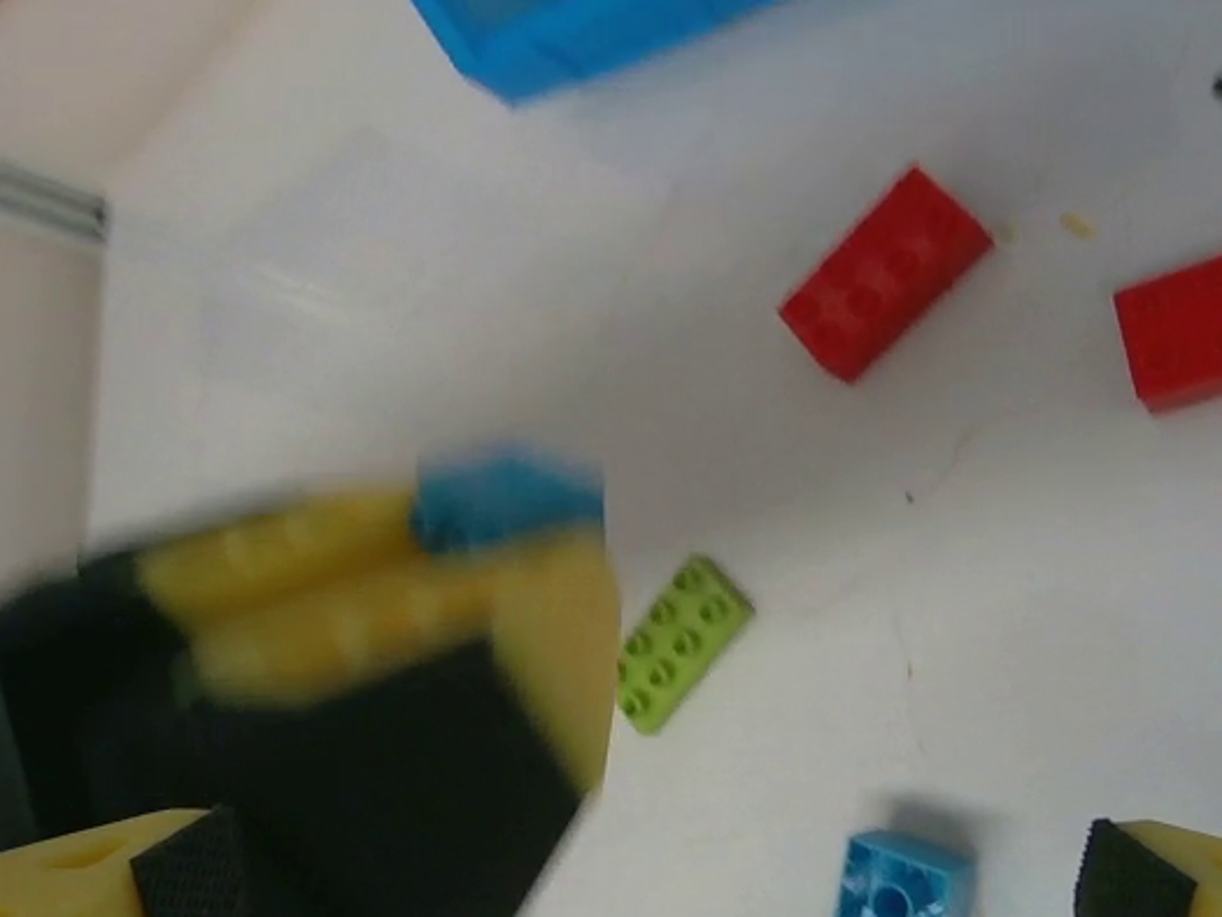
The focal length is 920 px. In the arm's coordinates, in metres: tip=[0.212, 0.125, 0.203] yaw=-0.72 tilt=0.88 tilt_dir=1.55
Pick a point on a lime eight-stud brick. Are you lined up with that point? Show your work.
Lime eight-stud brick: at (697, 613)
Going straight down, the gripper lands at: (1104, 750)
Error right in the picture ≈ -0.128 m
Error up in the picture ≈ 0.043 m
Picture right, in the arm's axes = (cos(yaw), sin(yaw)) = (cos(-0.72), sin(-0.72)) = (0.752, -0.659)
Picture up, in the arm's axes = (-sin(yaw), cos(yaw)) = (0.659, 0.752)
Move = error right · picture right + error up · picture up = -0.128 · (0.752, -0.659) + 0.043 · (0.659, 0.752) = (-0.068, 0.117) m
New position = tip + move = (0.212, 0.125) + (-0.068, 0.117) = (0.144, 0.242) m
Distance to move = √((-0.068)² + 0.117²) = 0.135 m
Lined up (within 0.02 m)? 0.135 ≥ 0.02, so no
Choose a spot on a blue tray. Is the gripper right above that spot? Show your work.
Blue tray: at (517, 33)
Going straight down, the gripper lands at: (1104, 750)
Error right in the picture ≈ -0.185 m
Error up in the picture ≈ 0.273 m
Picture right, in the arm's axes = (cos(yaw), sin(yaw)) = (cos(-0.72), sin(-0.72)) = (0.752, -0.659)
Picture up, in the arm's axes = (-sin(yaw), cos(yaw)) = (0.659, 0.752)
Move = error right · picture right + error up · picture up = -0.185 · (0.752, -0.659) + 0.273 · (0.659, 0.752) = (0.041, 0.327) m
New position = tip + move = (0.212, 0.125) + (0.041, 0.327) = (0.253, 0.452) m
Distance to move = √(0.041² + 0.327²) = 0.330 m
Lined up (within 0.02 m)? 0.330 ≥ 0.02, so no
